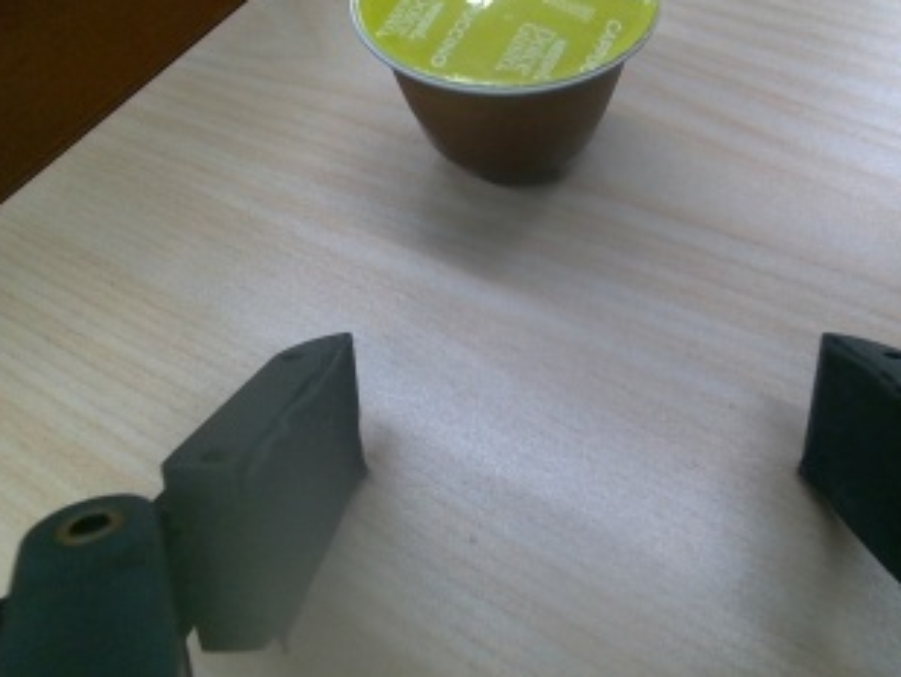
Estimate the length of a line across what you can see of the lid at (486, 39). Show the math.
Actual size ≈ 4.5 cm
Edge pixels: (363, 39), (642, 39)
Apparent size = 642 − 363 = 279 px
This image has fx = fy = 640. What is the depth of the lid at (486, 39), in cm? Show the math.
Depth = focal length × actual size ÷ apparent size = 640 × 4.5 ÷ 279 = 10.3 cm
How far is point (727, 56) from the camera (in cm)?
15.4
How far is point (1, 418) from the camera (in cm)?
10.9
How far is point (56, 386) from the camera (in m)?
0.11
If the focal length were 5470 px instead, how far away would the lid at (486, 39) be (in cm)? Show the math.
Depth = focal length × actual size ÷ apparent size = 5470 × 4.5 ÷ 279 = 88.2 cm
